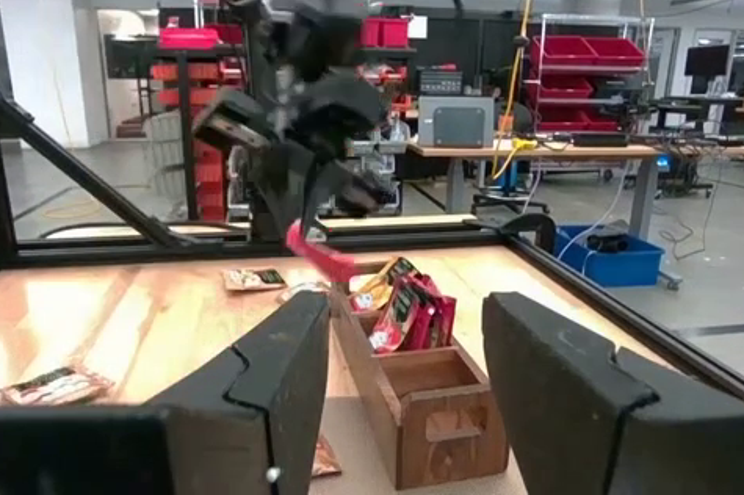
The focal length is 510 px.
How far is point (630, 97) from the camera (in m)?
3.472
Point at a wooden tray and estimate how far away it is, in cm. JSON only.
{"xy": [425, 393], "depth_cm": 32.6}
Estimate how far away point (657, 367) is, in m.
0.067
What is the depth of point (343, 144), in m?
0.434
